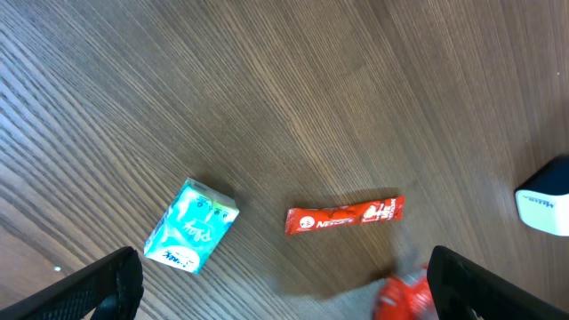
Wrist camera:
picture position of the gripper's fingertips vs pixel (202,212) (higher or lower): lower
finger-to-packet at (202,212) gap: 16.4 cm
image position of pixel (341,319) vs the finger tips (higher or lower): lower
